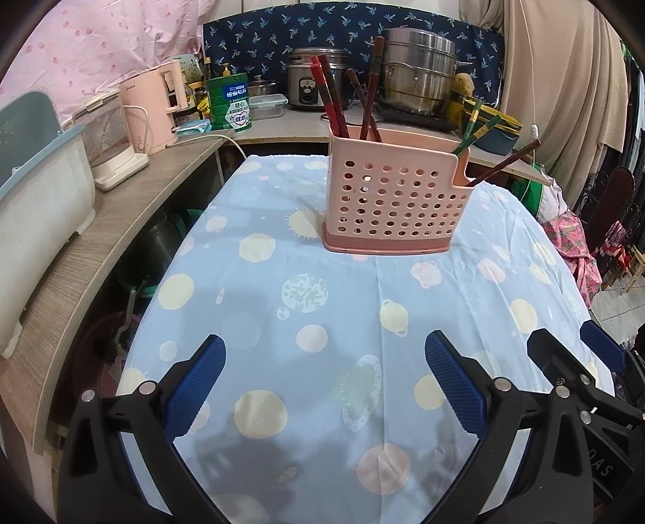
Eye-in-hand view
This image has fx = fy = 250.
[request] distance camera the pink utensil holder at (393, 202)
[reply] 27 cm
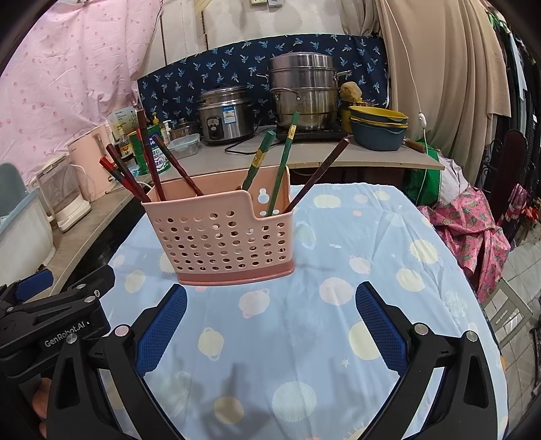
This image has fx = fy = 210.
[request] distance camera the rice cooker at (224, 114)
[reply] 78 cm
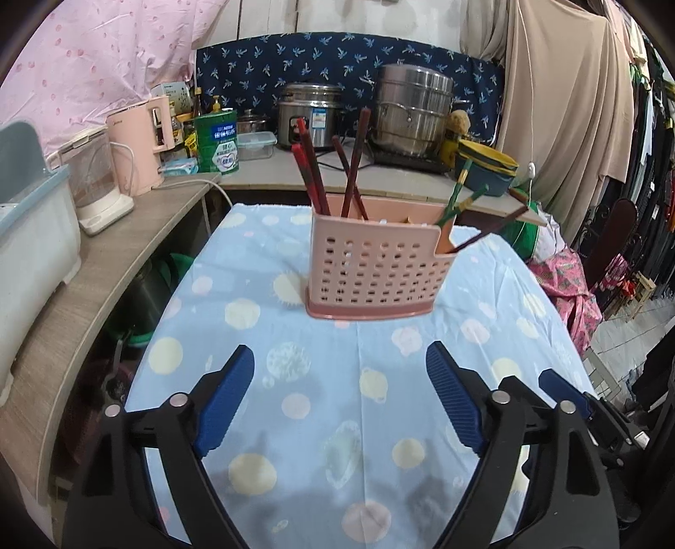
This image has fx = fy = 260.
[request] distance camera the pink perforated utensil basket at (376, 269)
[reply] 29 cm
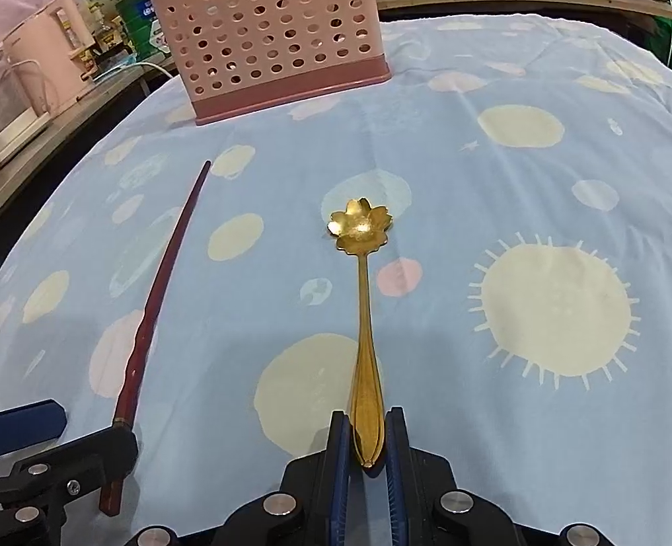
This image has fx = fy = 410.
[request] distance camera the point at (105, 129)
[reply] 64 cm
